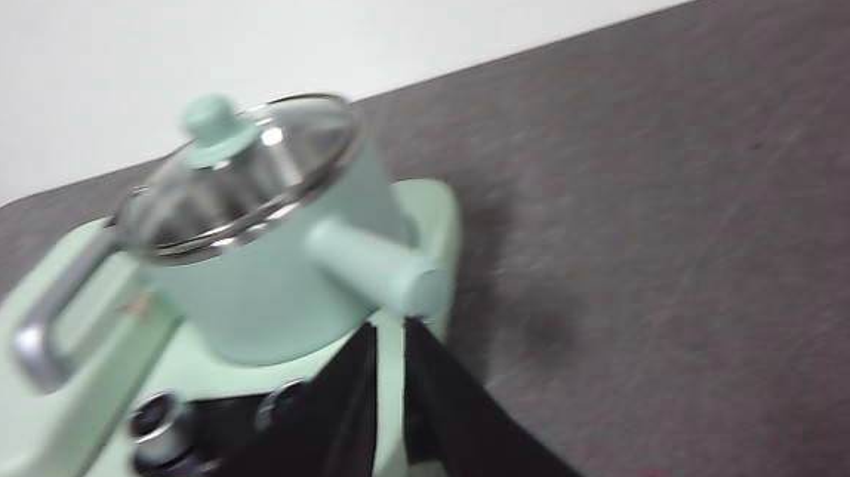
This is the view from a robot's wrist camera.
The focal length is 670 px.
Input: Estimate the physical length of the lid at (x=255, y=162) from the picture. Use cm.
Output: 14.3 cm.
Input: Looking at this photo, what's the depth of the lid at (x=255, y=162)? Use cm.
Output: 38.1 cm.
